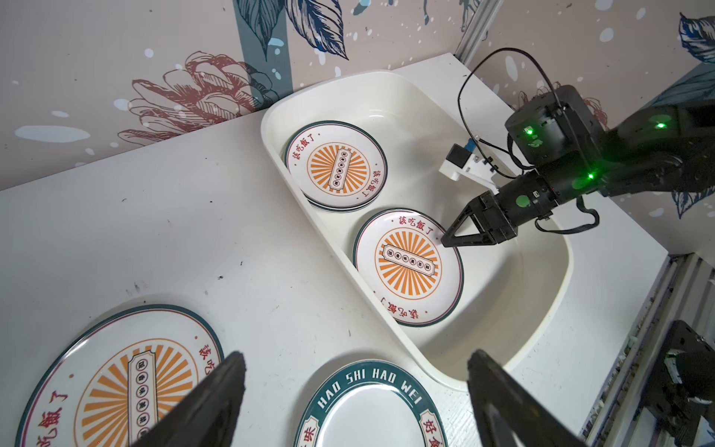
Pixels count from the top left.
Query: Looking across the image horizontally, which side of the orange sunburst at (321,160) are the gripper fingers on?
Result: Right.
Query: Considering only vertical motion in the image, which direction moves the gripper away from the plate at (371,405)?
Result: Up.
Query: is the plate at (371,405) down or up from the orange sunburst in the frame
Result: Down.
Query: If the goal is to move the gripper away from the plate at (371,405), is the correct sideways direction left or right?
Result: Left.
